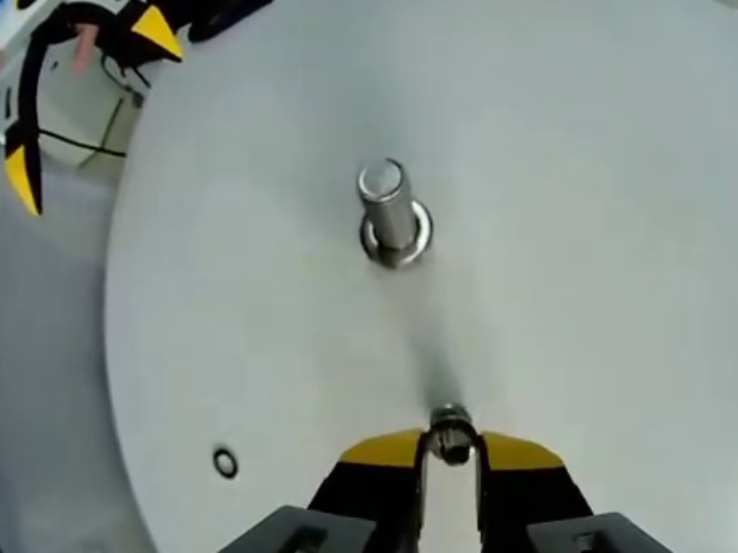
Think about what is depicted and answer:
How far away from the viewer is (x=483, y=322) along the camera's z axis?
0.528 ft

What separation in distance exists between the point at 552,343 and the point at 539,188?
0.289ft

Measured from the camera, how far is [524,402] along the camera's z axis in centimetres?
14.7

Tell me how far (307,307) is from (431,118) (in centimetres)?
13.8

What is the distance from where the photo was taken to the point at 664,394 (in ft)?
0.419

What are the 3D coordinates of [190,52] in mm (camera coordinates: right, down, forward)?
(-221, -252, 290)

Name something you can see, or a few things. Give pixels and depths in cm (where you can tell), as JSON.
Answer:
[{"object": "large upright bolt", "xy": [389, 221], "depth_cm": 13.1}, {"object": "small washer", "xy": [451, 436]}]

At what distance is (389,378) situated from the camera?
16.3 centimetres

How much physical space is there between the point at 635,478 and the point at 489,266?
15.0cm

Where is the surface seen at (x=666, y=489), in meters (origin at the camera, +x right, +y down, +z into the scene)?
(0.165, 0.127, 0.111)

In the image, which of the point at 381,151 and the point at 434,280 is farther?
the point at 381,151

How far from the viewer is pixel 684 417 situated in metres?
0.120

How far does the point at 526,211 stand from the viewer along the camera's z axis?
17.1 centimetres

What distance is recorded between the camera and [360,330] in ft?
0.565

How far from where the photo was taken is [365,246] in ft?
0.549

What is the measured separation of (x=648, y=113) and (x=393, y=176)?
22.6 centimetres

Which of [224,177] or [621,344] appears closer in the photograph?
[621,344]

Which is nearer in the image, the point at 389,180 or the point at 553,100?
the point at 389,180
